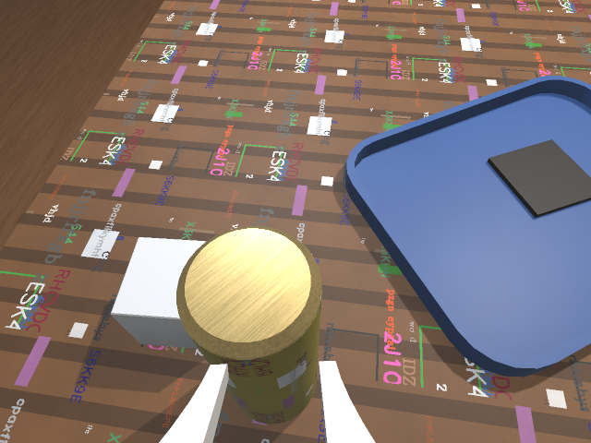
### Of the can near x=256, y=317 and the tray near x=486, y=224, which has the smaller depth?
The can

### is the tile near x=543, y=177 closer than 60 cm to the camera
Yes

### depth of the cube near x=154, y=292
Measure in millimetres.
235 mm

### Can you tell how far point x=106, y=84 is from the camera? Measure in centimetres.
163.6 cm

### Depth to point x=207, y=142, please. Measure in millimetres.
378 mm

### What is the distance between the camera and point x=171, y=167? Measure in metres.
0.361 m

